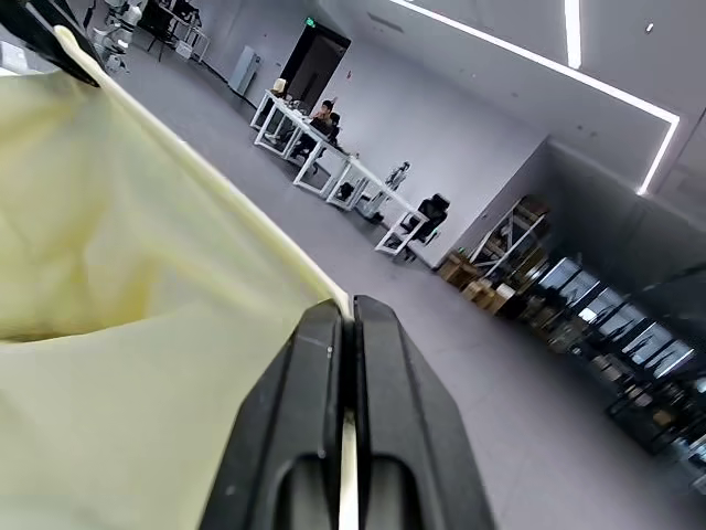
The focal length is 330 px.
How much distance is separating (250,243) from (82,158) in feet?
0.509

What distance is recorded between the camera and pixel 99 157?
7.29 inches

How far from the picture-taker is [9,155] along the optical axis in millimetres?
183

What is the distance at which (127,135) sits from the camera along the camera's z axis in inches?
6.77

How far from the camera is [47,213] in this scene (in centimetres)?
19.5

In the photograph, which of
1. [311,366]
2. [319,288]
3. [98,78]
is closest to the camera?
[311,366]

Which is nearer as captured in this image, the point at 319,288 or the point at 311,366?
the point at 311,366

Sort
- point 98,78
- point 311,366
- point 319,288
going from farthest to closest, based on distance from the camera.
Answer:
point 98,78
point 319,288
point 311,366

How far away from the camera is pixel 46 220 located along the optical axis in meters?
0.196

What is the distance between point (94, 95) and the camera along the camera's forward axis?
18.4cm

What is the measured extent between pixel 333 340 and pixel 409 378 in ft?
0.060

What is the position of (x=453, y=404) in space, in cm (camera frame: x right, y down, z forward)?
(1.9, 2.2, 6.2)

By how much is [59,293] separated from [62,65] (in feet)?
0.428

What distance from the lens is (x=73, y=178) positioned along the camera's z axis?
0.192 metres

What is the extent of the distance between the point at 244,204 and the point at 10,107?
7.20 inches

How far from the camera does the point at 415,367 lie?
2.57 inches

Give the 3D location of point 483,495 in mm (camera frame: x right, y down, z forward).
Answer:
(20, 32, 50)

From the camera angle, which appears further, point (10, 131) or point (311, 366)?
point (10, 131)

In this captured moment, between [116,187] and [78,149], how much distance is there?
0.036 m

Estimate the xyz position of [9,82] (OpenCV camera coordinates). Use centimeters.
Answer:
(-18.4, -10.9, 17.4)

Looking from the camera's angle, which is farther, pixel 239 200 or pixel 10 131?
pixel 10 131

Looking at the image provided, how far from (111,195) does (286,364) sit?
18.0 cm

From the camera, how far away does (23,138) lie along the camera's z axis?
18.3cm
